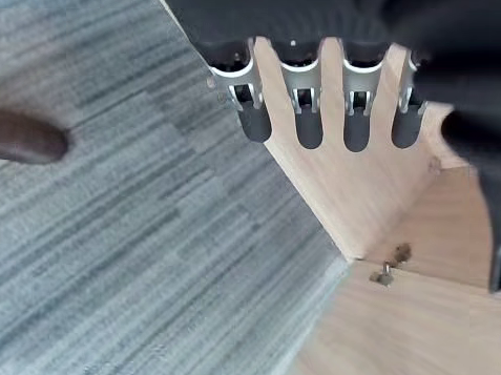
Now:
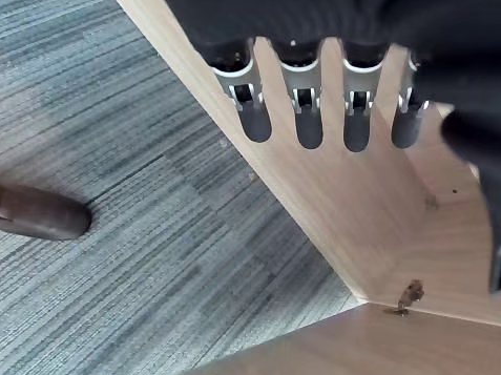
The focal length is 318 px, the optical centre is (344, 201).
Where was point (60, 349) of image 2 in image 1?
[31, 276]
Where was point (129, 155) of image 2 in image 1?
[108, 87]
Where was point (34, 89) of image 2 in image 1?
[10, 10]
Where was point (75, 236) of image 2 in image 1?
[49, 161]
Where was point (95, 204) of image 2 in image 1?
[70, 134]
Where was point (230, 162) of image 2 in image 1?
[217, 104]
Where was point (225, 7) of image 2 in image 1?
on the gripper
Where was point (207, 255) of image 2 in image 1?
[188, 199]
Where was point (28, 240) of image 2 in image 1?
[2, 164]
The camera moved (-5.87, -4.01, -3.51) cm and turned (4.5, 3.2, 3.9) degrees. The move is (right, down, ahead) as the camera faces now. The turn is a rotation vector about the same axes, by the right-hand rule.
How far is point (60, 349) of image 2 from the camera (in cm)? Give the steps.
In image 1: (31, 276)
Lens distortion: small
With the camera's turn undone = (31, 276) rotated by (-4.5, -3.2, -3.9) degrees = (-8, 332)
Shift in x = -8 - 60 = -68 px
Pixels from centre = -8 - 344 = -352 px
Depth = (focal length · move right - pixels from centre · move ahead) / shift = (318 · (-5.87) - (-352) · (-3.51)) / (-68) = (-1866.66 - 1235.52) / (-68) = -3102.18 / (-68) = 45.6 cm
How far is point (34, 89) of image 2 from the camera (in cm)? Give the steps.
In image 1: (10, 10)
Lens distortion: too large to triangulate
Estimated depth ≈ 47.5 cm
